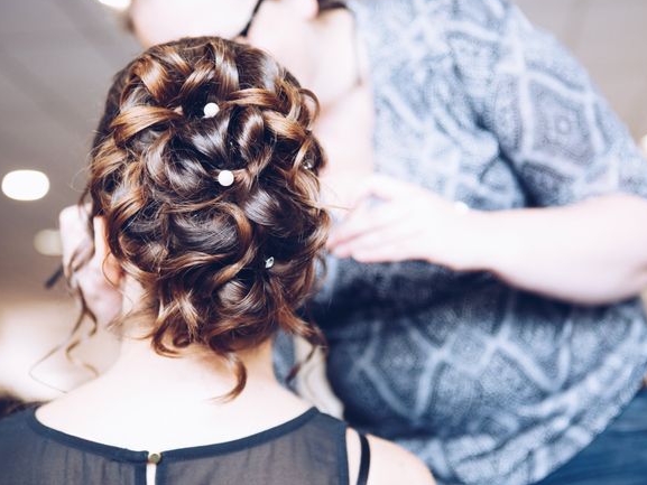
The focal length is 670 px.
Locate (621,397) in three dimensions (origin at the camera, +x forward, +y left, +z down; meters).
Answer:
(1.13, -0.50, 0.26)

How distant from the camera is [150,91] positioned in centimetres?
85

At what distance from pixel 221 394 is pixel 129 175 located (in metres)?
0.32

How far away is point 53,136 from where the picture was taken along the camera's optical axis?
435cm

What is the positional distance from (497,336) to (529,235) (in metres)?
0.21

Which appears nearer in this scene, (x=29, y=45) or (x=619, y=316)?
(x=619, y=316)

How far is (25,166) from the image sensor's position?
15.8 feet

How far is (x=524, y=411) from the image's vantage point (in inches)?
44.3

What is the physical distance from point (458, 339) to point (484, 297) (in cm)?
9

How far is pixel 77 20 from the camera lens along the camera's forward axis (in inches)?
121

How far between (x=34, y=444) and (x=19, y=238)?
6.39 m

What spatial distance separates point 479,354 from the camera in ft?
3.75

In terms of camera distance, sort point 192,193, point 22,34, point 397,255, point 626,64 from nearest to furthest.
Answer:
point 192,193
point 397,255
point 22,34
point 626,64

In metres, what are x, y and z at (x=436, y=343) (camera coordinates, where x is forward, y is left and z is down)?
(1.18, -0.20, 0.18)

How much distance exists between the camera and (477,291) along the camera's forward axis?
1.20 m

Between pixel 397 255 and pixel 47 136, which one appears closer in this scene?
pixel 397 255

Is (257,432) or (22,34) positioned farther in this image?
(22,34)

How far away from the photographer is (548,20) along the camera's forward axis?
10.9ft

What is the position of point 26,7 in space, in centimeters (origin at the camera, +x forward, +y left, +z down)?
(293, 130, -103)

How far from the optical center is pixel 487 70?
1151 mm

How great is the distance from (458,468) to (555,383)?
0.71 feet

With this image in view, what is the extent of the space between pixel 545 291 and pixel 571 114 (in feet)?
1.01

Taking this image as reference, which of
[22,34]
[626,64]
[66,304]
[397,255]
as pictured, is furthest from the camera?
[626,64]
